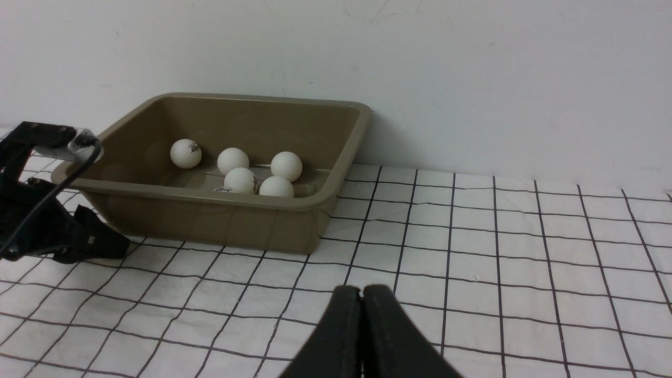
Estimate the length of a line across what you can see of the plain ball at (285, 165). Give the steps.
True size ≈ 3.9 cm
Edges: (272, 160), (301, 171)
Apparent size = √((301 − 272)² + (171 − 160)²) = 31 px
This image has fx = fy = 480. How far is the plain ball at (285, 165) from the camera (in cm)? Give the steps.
Distance from the camera = focal length × true size ÷ apparent size = 480 × 3.9 ÷ 31 = 60.4 cm
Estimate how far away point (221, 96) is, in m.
0.622
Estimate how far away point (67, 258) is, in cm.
43.8
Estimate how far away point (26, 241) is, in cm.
40.0
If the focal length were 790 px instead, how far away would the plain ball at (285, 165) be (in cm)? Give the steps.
Distance from the camera = focal length × true size ÷ apparent size = 790 × 3.9 ÷ 31 = 99.4 cm
